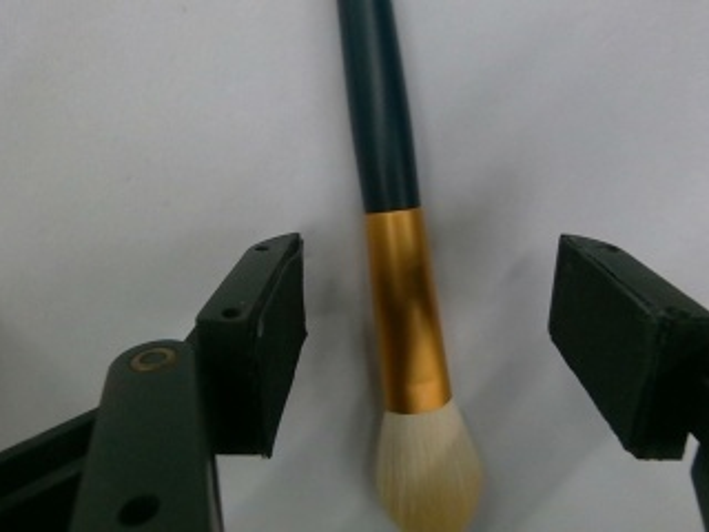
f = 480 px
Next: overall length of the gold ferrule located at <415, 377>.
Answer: 1.8 in
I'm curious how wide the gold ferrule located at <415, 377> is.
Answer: 0.5 in
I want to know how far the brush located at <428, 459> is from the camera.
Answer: 4.2 in
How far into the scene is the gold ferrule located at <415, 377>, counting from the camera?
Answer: 4.2 in
